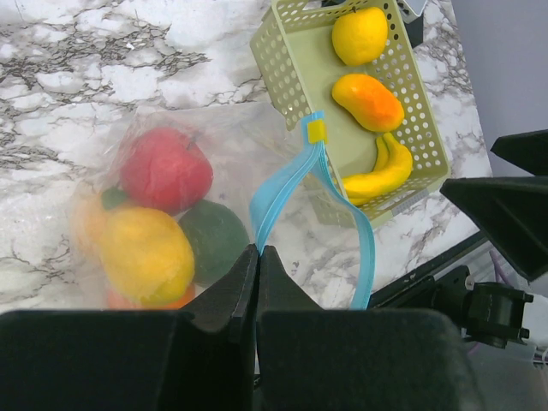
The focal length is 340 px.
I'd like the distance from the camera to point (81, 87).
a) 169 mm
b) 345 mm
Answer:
b) 345 mm
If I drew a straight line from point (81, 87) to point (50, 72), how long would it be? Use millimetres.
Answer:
29 mm
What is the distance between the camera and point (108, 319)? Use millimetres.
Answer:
33 mm
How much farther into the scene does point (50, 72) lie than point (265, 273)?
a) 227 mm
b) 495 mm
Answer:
a) 227 mm
